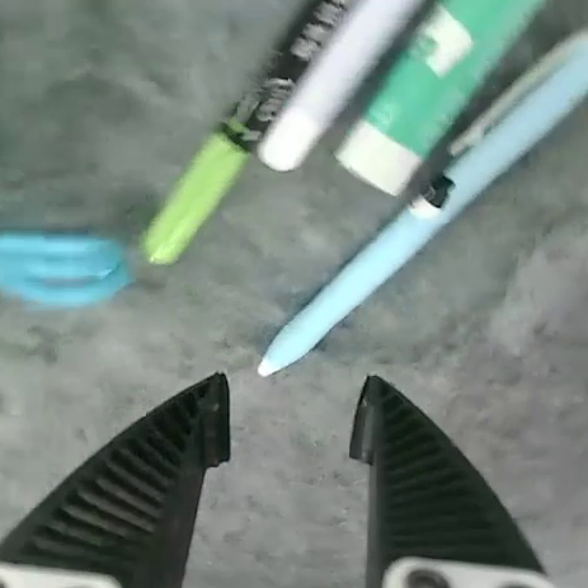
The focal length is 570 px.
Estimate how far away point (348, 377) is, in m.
0.195
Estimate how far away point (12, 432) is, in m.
0.209
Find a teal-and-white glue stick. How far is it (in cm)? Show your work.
Position in the image: (461, 41)
Opposite edges: (403, 52), (467, 100)
Size in pixels = √((467 - 403)² + (100 - 52)²) = 80 px
Real size ≈ 2.1 cm
Depth = focal length × real size / size in pixels = 570 × 2.1 / 80 = 15.0 cm
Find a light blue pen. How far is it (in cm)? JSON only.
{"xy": [582, 62], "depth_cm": 14.8}
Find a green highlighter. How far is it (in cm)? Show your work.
Position in the image: (221, 159)
Opposite edges: (230, 117), (260, 138)
Size in pixels = √((260 - 230)² + (138 - 117)²) = 37 px
Real size ≈ 1.1 cm
Depth = focal length × real size / size in pixels = 570 × 1.1 / 37 = 16.9 cm
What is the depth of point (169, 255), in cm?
17.6
